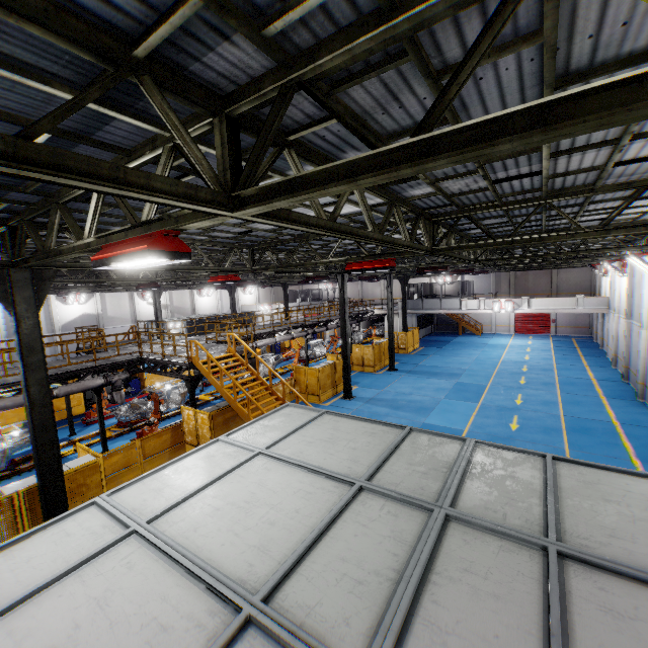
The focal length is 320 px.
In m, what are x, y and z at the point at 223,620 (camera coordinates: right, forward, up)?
(-0.83, 2.68, -2.45)

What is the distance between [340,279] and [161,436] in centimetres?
1265

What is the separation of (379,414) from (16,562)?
1623cm

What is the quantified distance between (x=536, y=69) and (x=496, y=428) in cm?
1588

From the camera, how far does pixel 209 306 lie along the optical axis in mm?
47875

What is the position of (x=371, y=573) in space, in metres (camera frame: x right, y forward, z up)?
(0.44, 3.04, -2.34)

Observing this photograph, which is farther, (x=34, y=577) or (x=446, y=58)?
(x=34, y=577)

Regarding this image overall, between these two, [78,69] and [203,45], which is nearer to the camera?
[203,45]

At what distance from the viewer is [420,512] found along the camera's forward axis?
3811mm

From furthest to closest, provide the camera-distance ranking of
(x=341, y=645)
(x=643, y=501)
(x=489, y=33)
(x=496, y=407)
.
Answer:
(x=496, y=407) > (x=643, y=501) > (x=341, y=645) > (x=489, y=33)

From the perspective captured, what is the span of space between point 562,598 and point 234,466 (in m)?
4.04

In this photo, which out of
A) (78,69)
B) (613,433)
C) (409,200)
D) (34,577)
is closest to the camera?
(78,69)

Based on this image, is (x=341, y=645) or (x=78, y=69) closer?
(x=341, y=645)

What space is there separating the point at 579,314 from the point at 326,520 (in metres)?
45.8

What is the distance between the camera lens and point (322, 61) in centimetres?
265

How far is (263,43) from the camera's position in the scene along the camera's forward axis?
8.36ft

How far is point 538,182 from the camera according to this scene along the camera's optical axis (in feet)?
22.9

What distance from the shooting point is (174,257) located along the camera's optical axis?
4258mm

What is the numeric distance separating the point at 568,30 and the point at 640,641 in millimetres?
4768

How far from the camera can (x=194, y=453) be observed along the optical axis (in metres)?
5.54

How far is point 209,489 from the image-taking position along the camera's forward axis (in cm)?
448

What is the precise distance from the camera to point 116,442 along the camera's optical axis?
642 inches

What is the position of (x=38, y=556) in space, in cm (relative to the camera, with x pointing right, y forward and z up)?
(-304, 346, -248)
